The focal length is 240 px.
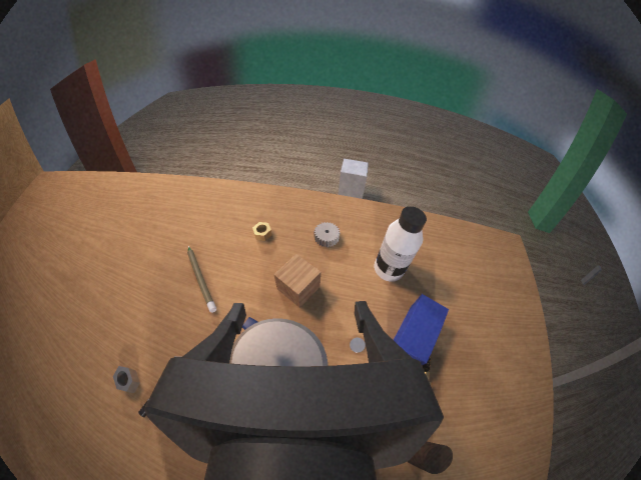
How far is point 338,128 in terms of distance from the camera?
260.3cm

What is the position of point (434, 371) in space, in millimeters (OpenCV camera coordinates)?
(140, 162, 243)

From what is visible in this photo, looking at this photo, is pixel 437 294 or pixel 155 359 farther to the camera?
pixel 437 294

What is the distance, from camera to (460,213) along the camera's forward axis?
179.7 centimetres

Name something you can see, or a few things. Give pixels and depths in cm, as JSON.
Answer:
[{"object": "block", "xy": [421, 328], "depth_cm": 23.9}, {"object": "bottle", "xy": [401, 244], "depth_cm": 26.4}, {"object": "can", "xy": [278, 345], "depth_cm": 16.2}, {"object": "pen", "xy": [201, 281], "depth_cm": 29.9}, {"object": "coin", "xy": [357, 345], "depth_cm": 26.5}, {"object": "gear", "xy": [327, 234], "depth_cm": 35.4}]

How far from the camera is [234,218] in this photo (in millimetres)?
386

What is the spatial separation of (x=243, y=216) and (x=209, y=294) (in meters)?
0.151

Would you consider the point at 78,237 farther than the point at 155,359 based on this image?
Yes

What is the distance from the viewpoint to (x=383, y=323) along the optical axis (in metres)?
0.285

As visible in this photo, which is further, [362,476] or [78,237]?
[78,237]

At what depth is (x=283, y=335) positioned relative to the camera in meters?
0.167

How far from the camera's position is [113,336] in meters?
0.238

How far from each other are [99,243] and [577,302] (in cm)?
296.6

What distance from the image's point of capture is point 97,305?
262 mm

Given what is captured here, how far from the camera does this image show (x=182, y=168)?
6.740 feet

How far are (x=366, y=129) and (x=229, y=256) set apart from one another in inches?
108.07

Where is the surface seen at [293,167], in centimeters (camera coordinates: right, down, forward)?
(-23.5, -64.2, 205.6)

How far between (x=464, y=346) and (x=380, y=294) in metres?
0.142
